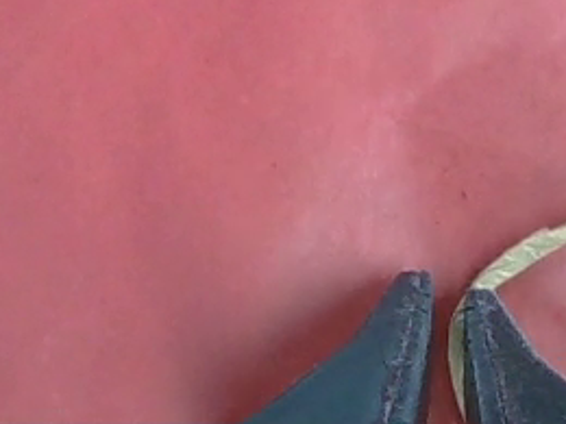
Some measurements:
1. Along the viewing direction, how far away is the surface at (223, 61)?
It's roughly 15.8 centimeters from the lens.
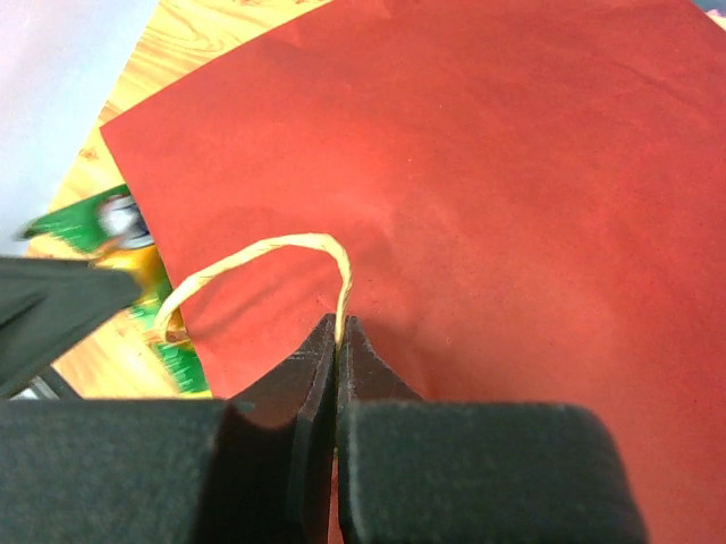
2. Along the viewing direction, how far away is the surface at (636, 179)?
It's roughly 18.6 centimeters from the lens.
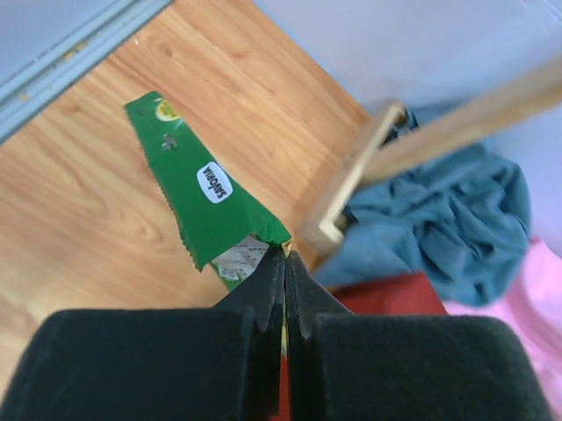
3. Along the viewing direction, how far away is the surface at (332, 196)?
It's roughly 39.7 centimeters from the lens.
